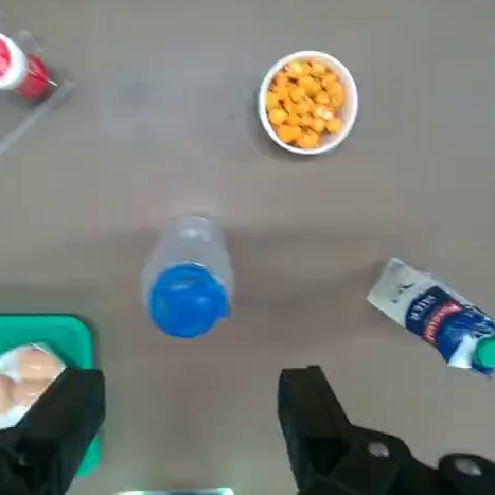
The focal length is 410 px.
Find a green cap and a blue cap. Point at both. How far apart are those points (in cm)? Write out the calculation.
Green cap: pixel (491, 352), depth ≈ 41.3 cm
Blue cap: pixel (188, 299), depth ≈ 33.2 cm
Gap in the image plane ≈ 30.8 cm
Depth gap = 41.3 - 33.2 = 8.1 cm
Total distance = √(gap in the image plane² + depth gap²) = √(30.8² + 8.1²) = 31.8 cm
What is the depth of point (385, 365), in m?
0.631
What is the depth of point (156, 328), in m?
0.605
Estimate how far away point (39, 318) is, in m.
0.583
